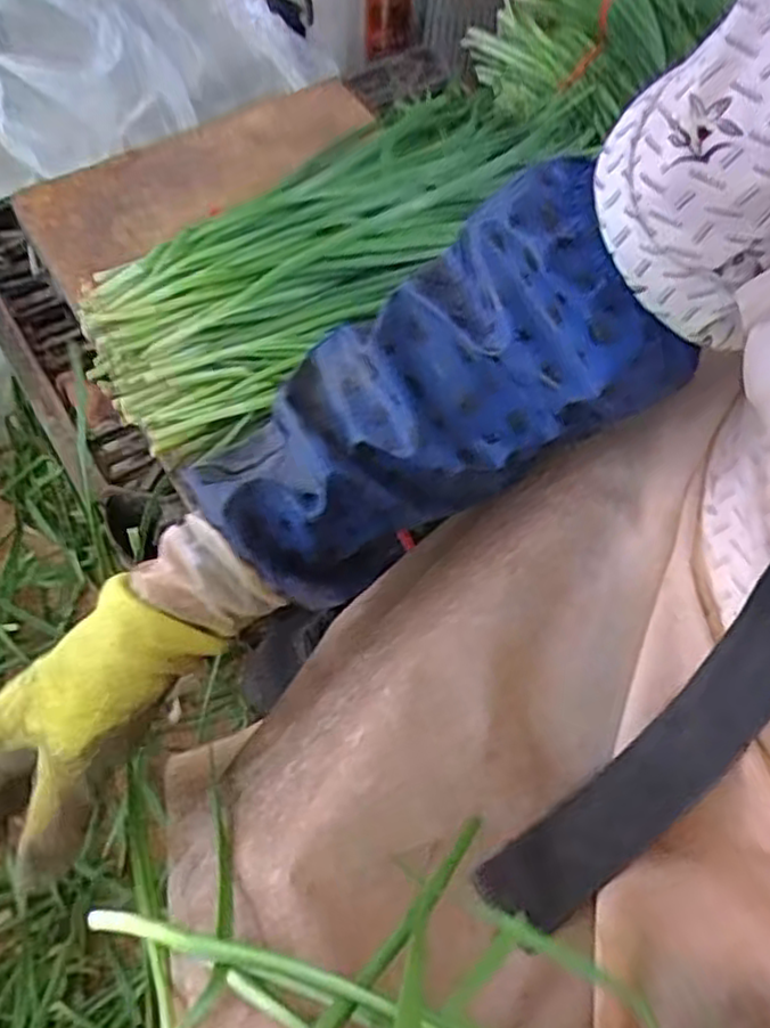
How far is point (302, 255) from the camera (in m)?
0.527
